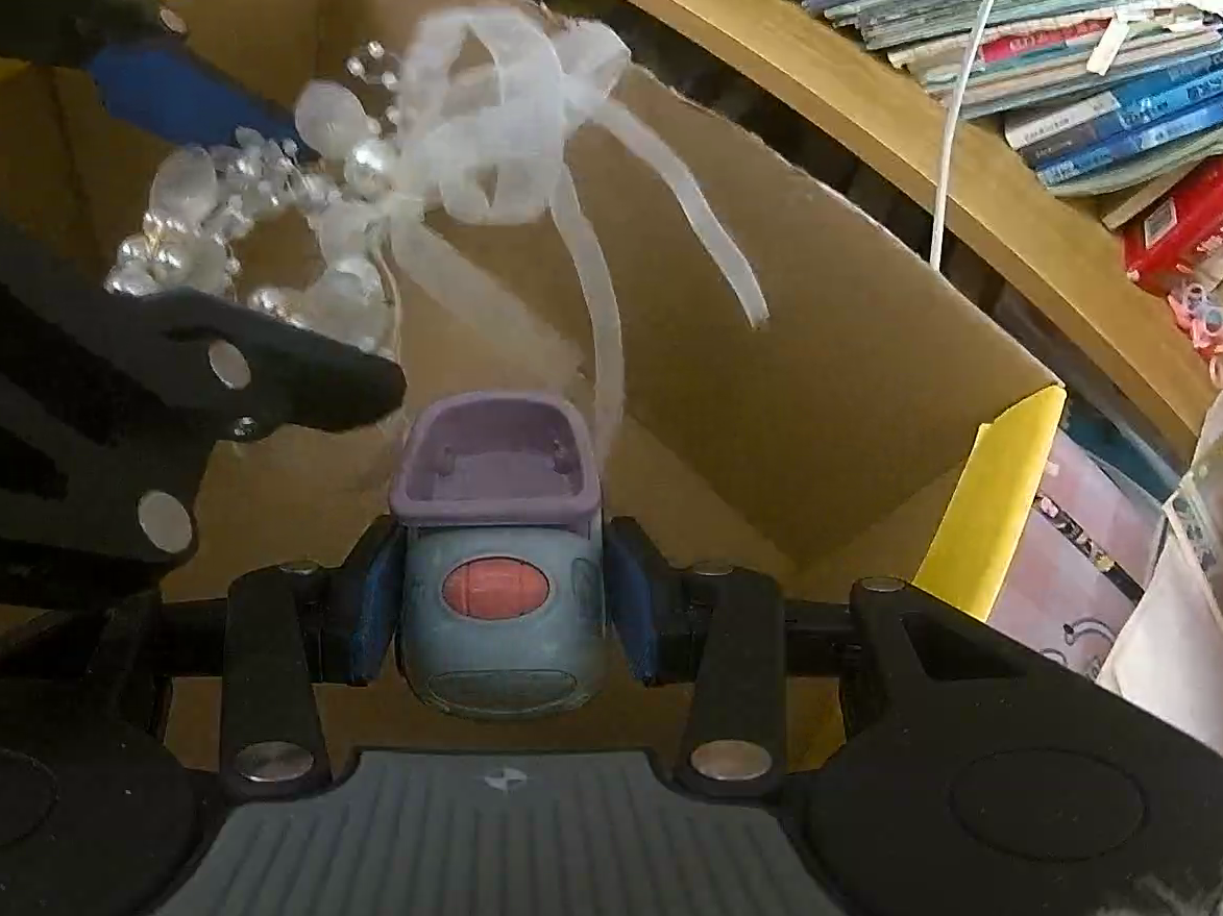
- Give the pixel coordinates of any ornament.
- (339,177)
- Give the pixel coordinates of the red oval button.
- (495,594)
